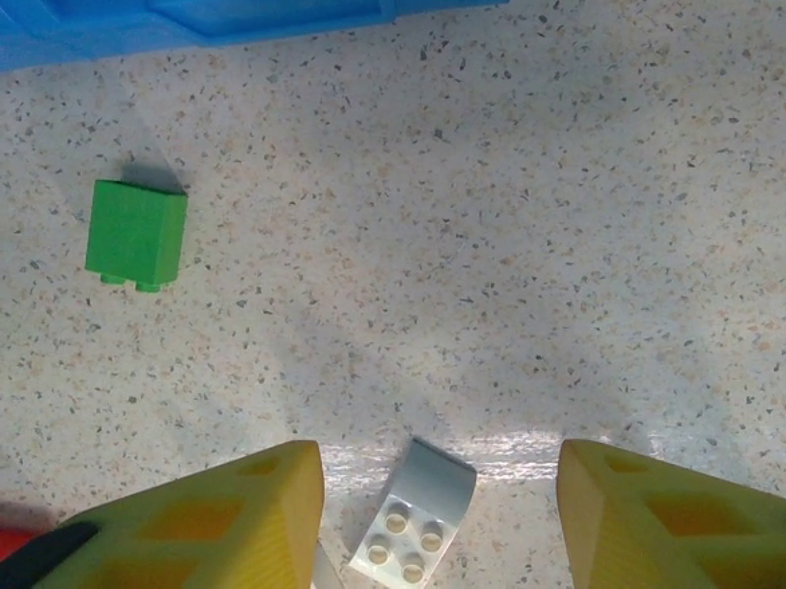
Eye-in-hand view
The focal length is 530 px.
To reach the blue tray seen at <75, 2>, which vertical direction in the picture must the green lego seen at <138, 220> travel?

Up.

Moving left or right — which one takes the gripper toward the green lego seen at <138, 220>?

Left.

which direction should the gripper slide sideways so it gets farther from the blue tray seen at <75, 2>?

Right.

